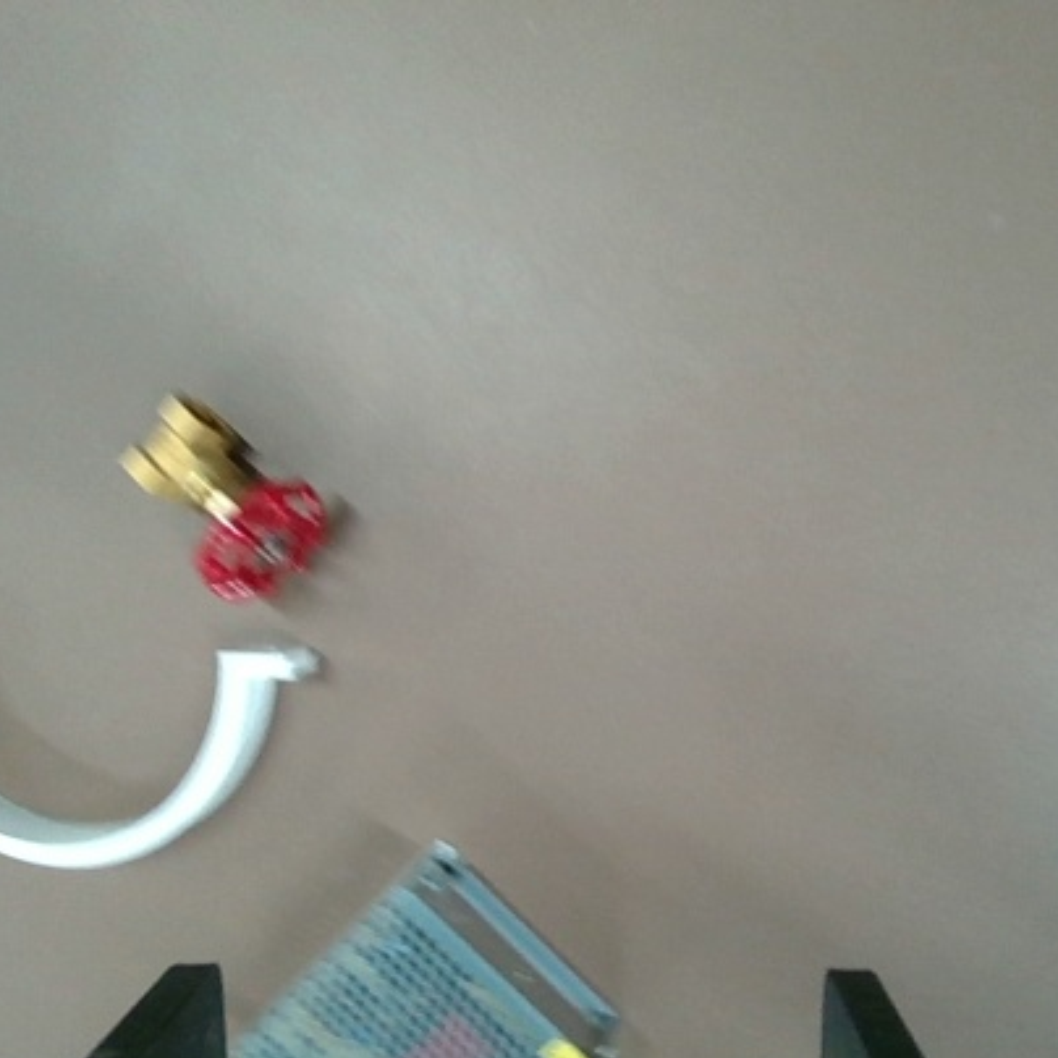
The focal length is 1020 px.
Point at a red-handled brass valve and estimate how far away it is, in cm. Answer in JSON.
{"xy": [268, 530], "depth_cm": 35.6}
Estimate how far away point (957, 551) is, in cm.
36.6
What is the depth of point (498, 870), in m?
0.403
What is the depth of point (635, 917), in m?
0.399
